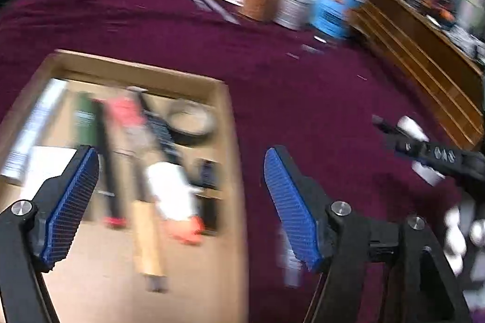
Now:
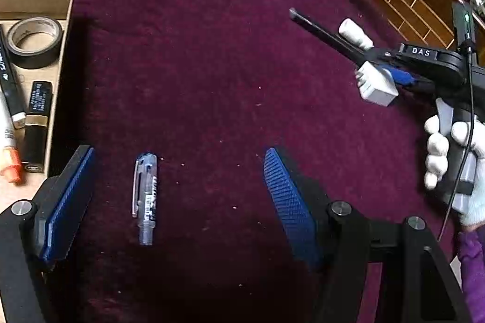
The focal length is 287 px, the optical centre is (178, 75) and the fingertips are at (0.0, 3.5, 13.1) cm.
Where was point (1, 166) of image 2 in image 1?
[180, 231]
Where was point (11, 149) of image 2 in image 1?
[197, 218]
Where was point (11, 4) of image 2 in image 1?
[159, 81]
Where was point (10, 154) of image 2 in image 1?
[195, 222]
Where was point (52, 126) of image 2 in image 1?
[232, 201]
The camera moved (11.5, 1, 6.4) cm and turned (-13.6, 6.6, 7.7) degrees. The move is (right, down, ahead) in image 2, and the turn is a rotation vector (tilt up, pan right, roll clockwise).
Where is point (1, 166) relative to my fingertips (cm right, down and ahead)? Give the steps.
Same point in image 1: (180, 231)
Lens distortion: too large to triangulate
Depth by eye ≈ 16.1 cm
Right of the camera ≈ -12.0 cm
Down from the camera ≈ 6.2 cm
From the fingertips = (right, down, depth) - fingertips = (-12.0, 6.2, 16.1) - (0.0, 3.5, 13.1) = (-12.0, 2.7, 3.0) cm
Between the fingers? no
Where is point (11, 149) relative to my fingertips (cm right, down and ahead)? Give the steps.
Same point in image 1: (197, 218)
Lens distortion: too large to triangulate
Depth by eye ≈ 16.8 cm
Right of the camera ≈ -11.5 cm
Down from the camera ≈ 5.1 cm
From the fingertips = (right, down, depth) - fingertips = (-11.5, 5.1, 16.8) - (0.0, 3.5, 13.1) = (-11.5, 1.6, 3.7) cm
Between the fingers? no
